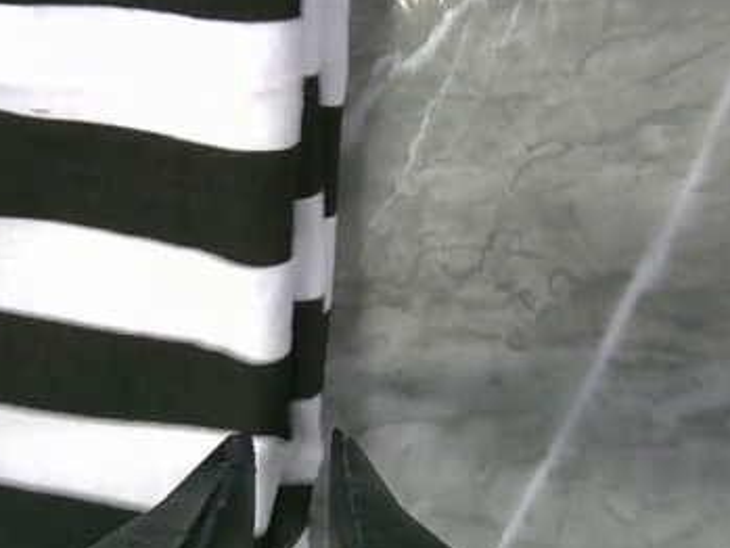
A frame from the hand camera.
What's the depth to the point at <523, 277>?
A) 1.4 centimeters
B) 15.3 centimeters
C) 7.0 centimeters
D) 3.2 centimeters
B)
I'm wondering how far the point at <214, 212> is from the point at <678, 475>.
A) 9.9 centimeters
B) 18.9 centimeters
A)
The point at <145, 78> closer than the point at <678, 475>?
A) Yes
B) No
A)
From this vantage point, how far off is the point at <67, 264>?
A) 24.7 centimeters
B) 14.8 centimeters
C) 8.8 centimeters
B)
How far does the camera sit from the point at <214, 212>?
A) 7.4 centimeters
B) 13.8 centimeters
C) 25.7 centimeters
B)
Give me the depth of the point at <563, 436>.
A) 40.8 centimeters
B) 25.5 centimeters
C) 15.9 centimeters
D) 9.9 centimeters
C)
